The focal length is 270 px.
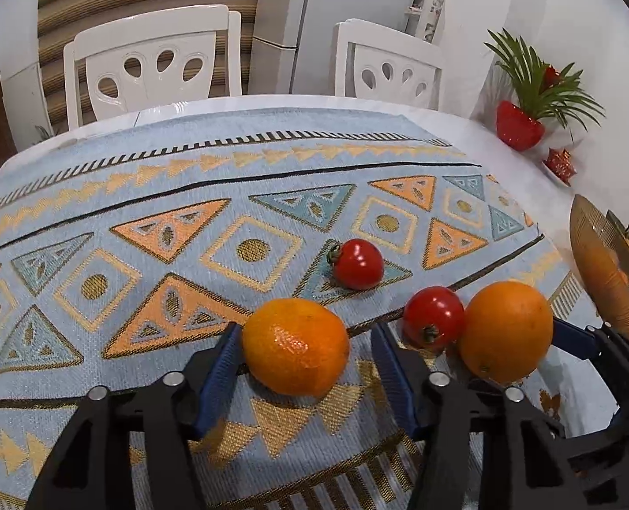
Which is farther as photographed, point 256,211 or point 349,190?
point 349,190

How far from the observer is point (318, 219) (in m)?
0.18

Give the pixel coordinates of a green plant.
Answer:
(533, 87)

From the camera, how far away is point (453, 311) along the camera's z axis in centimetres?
12.3

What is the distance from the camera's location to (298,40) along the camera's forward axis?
77.1cm

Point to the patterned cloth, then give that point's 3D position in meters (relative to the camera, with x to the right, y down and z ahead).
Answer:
(129,223), at (-0.122, -0.021, 0.149)

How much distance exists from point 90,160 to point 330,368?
0.927ft

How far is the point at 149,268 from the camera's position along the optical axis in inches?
5.30

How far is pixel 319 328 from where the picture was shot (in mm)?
103

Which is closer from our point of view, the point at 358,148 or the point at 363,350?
the point at 363,350

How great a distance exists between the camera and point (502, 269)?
0.19m

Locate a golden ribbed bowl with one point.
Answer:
[605,267]

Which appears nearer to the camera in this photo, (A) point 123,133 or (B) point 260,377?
(B) point 260,377

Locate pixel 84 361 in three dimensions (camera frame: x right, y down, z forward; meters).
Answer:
(-0.115, 0.054, 0.092)

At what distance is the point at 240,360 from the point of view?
107 millimetres

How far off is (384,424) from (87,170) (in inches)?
11.49

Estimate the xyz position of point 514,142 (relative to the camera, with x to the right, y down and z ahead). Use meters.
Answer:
(0.547, -0.309, 0.546)

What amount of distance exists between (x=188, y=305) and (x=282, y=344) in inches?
2.46

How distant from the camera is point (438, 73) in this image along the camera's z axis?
0.58 m

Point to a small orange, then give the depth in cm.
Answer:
[297, 347], 9.6 cm

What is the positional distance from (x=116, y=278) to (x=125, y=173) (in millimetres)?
103
